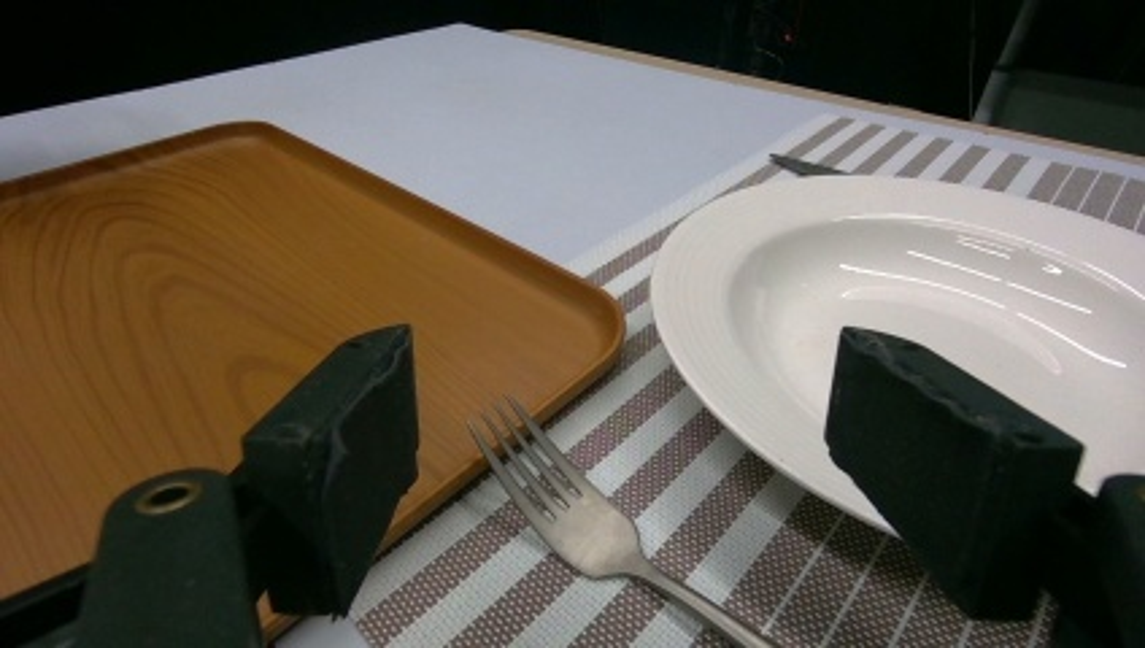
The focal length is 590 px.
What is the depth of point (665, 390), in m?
0.223
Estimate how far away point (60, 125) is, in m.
0.477
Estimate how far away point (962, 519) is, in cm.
6.9
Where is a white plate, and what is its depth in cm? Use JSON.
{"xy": [976, 271], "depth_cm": 25.1}
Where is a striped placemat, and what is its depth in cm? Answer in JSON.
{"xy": [808, 573], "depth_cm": 16.5}
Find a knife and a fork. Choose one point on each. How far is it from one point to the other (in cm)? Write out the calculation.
Knife: at (784, 160), depth ≈ 38.1 cm
Fork: at (581, 525), depth ≈ 17.7 cm
Offset in the image plane ≈ 21.5 cm
Depth offset = 38.1 - 17.7 = 20.4 cm
Straight-line distance = √(offset in the image plane² + depth offset²) = √(21.5² + 20.4²) = 29.6 cm
